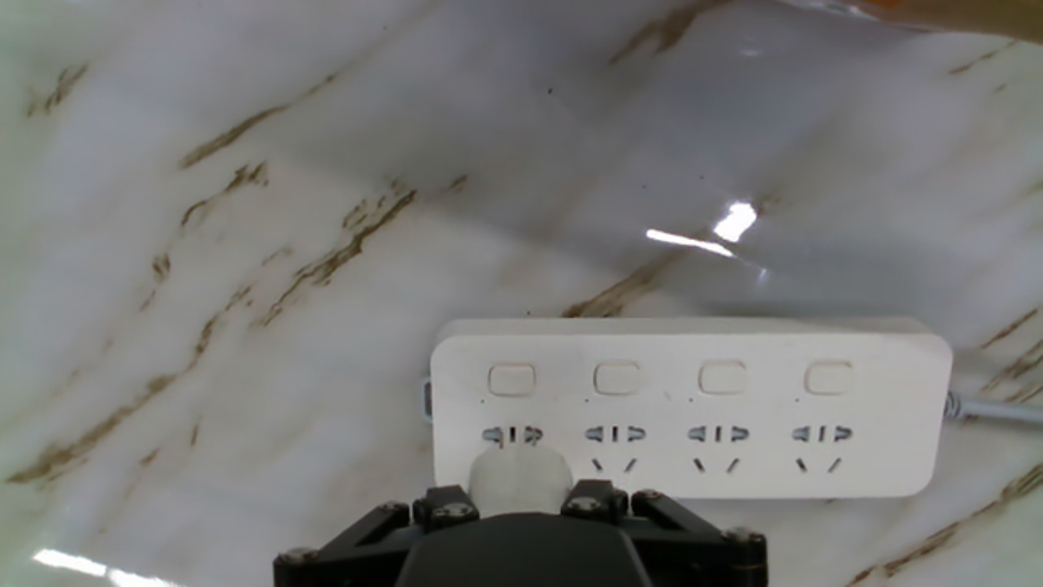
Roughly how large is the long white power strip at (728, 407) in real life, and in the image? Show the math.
Real span ≈ 20.6 cm
Edges: (434, 407), (942, 407)
Apparent span = 942 - 434 = 508 px
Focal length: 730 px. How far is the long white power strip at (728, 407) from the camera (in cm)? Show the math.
Depth = focal length * real span / apparent span = 730 * 20.6 / 508 = 29.6 cm
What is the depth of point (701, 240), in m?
0.31
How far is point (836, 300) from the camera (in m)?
0.32
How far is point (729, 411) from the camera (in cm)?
30.0
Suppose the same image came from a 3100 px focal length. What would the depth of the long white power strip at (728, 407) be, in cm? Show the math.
Depth = focal length * real span / apparent span = 3100 * 20.6 / 508 = 125.7 cm
